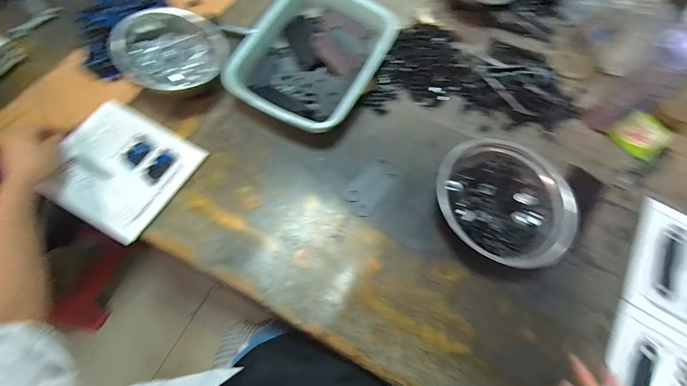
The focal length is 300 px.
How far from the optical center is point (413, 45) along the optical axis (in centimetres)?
66.8

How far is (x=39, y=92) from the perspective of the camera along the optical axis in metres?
0.586

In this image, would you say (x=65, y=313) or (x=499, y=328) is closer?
(x=499, y=328)

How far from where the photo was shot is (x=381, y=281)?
0.491 metres

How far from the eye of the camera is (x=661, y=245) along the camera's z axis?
0.545m

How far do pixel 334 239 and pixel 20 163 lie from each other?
557mm

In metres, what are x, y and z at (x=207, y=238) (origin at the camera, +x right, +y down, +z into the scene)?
(-0.227, 0.077, 0.501)

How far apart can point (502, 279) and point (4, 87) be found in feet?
3.269

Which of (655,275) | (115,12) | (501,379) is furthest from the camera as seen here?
(115,12)

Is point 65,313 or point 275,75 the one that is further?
point 65,313

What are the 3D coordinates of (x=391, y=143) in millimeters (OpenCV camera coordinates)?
(98, -101, 610)

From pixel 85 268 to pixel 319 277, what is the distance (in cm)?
100.4

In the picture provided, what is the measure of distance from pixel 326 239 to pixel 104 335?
1057mm

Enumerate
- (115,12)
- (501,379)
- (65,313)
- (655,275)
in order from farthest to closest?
(65,313) → (115,12) → (655,275) → (501,379)

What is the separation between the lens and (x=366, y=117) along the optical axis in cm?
62.0

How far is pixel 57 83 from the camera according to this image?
58.3 centimetres

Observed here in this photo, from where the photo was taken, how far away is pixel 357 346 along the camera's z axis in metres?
0.457

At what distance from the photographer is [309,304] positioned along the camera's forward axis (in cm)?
47.5

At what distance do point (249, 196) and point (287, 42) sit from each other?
0.346 metres

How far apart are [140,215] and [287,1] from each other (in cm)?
49.3

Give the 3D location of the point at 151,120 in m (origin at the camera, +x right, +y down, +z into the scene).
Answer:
(-0.362, -0.136, 0.566)

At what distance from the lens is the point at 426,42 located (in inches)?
26.81

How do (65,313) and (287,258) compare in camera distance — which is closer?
(287,258)
